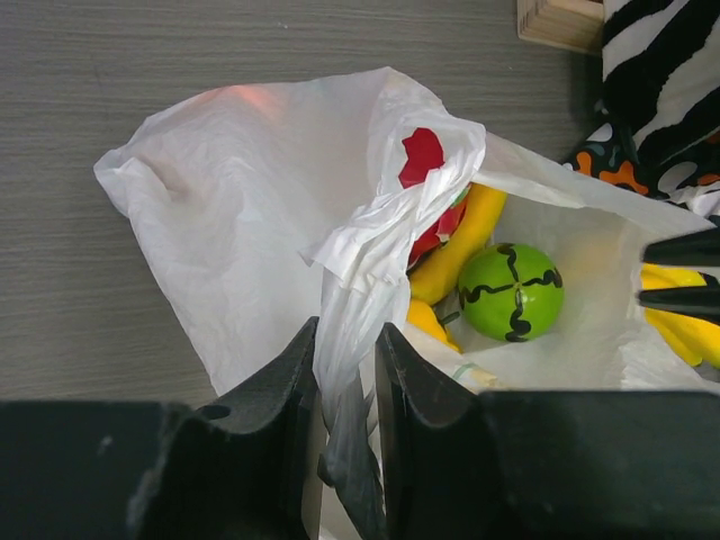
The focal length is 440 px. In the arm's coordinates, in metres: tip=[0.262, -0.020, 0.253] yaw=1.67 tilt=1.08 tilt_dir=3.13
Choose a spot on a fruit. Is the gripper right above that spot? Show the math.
Fruit: at (511, 289)
Spot straight below the gripper: (351, 326)
Offset right in the image ≈ 0.151 m
Offset up in the image ≈ 0.039 m
Image right, in the arm's axes = (cos(yaw), sin(yaw)) = (cos(1.67), sin(1.67)) = (-0.099, 0.995)
Image up, in the arm's axes = (-sin(yaw), cos(yaw)) = (-0.995, -0.099)
Move = offset right * image right + offset up * image up = 0.151 * (-0.099, 0.995) + 0.039 * (-0.995, -0.099) = (-0.054, 0.146) m
Goal = tip + move = (0.262, -0.020) + (-0.054, 0.146) = (0.208, 0.126) m
Length of the move = sqrt((-0.054)^2 + 0.146^2) = 0.156 m
Lined up (within 0.02 m)? 0.156 >= 0.02, so no
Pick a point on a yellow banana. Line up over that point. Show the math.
Yellow banana: at (433, 278)
Spot straight below the gripper: (351, 326)
Offset right in the image ≈ 0.112 m
Offset up in the image ≈ 0.055 m
Image right, in the arm's axes = (cos(yaw), sin(yaw)) = (cos(1.67), sin(1.67)) = (-0.099, 0.995)
Image up, in the arm's axes = (-sin(yaw), cos(yaw)) = (-0.995, -0.099)
Move = offset right * image right + offset up * image up = 0.112 * (-0.099, 0.995) + 0.055 * (-0.995, -0.099) = (-0.066, 0.106) m
Goal = tip + move = (0.262, -0.020) + (-0.066, 0.106) = (0.196, 0.086) m
Length of the move = sqrt((-0.066)^2 + 0.106^2) = 0.125 m
Already lined up (within 0.02 m)? 0.125 >= 0.02, so no
